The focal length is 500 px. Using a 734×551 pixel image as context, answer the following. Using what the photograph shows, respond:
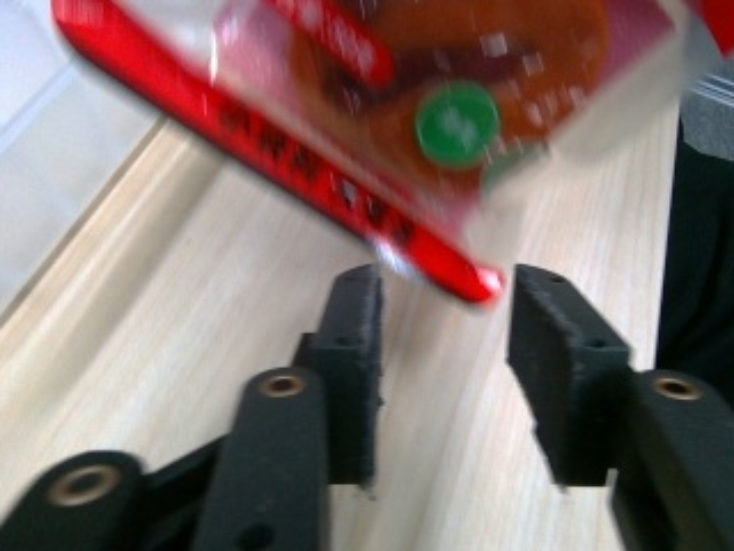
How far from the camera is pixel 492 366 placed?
0.158 meters

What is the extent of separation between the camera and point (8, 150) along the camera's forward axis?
12.5 cm

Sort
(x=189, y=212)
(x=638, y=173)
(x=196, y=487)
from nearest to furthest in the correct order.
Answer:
(x=196, y=487), (x=189, y=212), (x=638, y=173)

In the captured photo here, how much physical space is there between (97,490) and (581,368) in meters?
0.065

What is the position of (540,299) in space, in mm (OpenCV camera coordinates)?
(32, 4, 89)

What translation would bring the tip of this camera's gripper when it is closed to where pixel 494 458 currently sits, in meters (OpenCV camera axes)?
(0.020, 0.047, 0.033)

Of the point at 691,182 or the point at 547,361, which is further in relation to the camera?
the point at 691,182

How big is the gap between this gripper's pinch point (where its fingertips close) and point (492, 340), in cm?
5.7

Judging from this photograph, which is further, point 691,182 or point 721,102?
point 721,102

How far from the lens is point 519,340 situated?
99 mm

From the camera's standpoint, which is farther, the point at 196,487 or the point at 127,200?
the point at 127,200

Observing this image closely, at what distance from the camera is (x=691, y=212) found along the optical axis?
10.76 inches

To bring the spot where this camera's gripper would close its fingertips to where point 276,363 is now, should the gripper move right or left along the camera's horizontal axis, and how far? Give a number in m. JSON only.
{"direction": "left", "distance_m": 0.046}

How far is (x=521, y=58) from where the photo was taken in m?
0.103

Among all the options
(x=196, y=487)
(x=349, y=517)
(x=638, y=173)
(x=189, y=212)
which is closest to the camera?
(x=196, y=487)

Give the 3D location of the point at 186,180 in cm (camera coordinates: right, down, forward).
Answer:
(-6.4, -3.4, 18.4)

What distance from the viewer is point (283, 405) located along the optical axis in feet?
0.216

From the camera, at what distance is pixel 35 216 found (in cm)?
14.6

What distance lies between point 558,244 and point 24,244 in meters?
0.171

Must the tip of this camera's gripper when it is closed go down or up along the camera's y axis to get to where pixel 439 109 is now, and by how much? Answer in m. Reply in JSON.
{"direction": "up", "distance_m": 0.045}

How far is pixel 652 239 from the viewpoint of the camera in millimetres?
183

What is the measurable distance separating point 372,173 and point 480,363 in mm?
76

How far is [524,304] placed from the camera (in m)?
0.095

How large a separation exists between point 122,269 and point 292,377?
0.388 feet

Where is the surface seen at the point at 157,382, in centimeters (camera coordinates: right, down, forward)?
(-6.2, 3.2, 15.1)

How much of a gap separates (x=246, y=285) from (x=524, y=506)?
0.357 ft

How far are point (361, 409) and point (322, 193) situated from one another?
4.8cm
